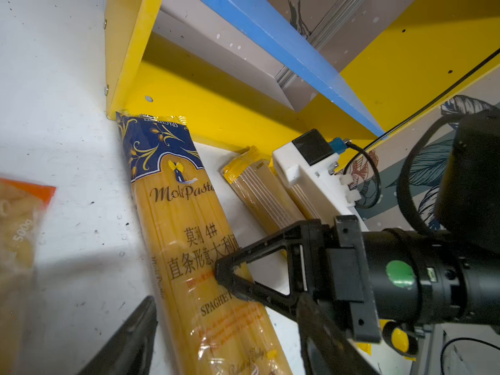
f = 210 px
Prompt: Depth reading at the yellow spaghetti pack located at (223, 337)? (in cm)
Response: About 14.7 cm from the camera.

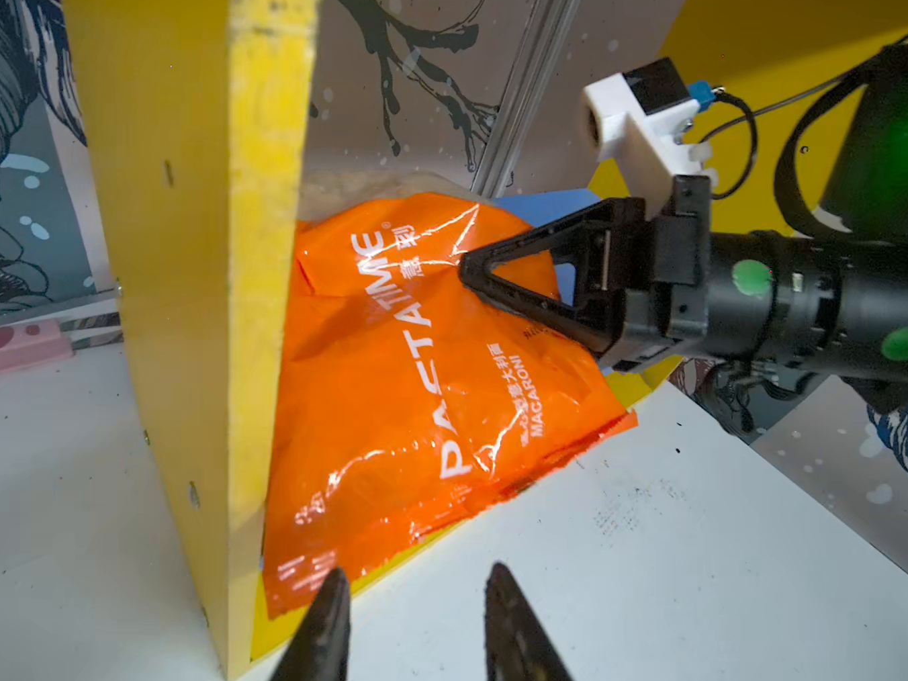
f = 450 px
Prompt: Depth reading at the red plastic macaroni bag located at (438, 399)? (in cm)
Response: About 18.2 cm from the camera.

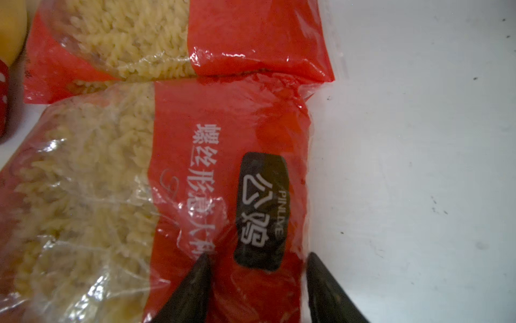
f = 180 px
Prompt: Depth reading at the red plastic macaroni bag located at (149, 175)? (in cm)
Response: About 9.0 cm from the camera.

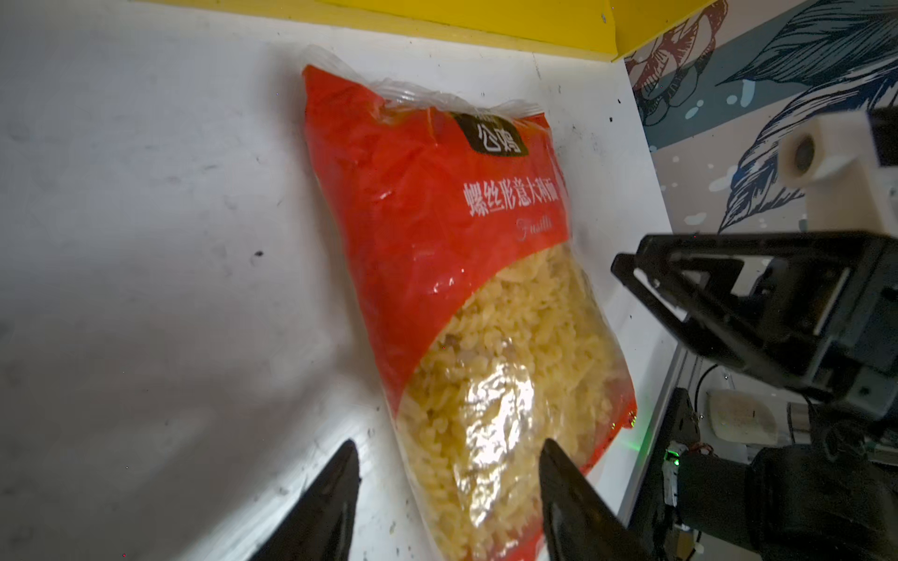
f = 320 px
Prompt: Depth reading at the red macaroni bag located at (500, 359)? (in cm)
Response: About 12.7 cm from the camera.

